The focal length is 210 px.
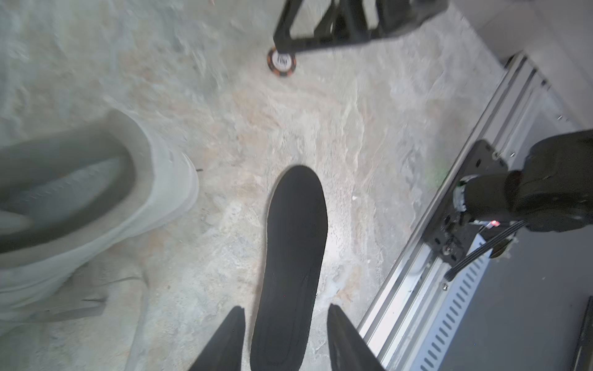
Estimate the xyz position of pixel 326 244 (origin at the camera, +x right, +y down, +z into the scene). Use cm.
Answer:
(4.8, 5.9, 26.3)

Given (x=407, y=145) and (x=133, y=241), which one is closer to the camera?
(x=133, y=241)

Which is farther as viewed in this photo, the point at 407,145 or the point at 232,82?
the point at 407,145

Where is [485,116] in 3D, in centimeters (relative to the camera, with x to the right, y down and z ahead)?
(33.7, -12.5, 35.2)

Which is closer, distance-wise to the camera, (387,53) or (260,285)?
(260,285)

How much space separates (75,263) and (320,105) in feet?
0.93

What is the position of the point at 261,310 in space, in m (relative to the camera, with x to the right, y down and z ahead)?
(-0.029, 0.120, 0.231)

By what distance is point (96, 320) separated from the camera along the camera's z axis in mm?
197

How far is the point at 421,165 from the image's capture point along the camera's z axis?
312 mm

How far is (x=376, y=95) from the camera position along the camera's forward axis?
1.002 ft

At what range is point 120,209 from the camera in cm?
13.4

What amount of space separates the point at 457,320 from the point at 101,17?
568 mm

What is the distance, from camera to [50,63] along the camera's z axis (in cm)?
20.7

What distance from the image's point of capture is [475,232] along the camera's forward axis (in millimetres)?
304

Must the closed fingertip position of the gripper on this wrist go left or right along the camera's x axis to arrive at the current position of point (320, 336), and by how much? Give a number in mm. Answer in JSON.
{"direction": "right", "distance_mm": 40}

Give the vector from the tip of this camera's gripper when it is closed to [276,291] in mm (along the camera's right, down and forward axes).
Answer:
(-12, 52, 141)

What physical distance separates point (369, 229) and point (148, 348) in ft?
0.91

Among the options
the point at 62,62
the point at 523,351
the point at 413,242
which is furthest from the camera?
the point at 523,351

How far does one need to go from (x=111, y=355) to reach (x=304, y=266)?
0.671 ft

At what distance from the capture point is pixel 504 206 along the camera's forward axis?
0.24m

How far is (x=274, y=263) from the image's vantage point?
0.24 meters

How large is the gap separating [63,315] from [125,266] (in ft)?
0.21

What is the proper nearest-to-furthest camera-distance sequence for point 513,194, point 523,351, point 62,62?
point 62,62 < point 513,194 < point 523,351

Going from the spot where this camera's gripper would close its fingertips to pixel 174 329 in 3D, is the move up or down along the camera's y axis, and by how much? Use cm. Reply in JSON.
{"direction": "down", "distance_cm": 7.8}

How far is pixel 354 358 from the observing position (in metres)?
0.06

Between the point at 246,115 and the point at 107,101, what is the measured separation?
14.3 cm

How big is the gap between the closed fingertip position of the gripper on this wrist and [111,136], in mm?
147
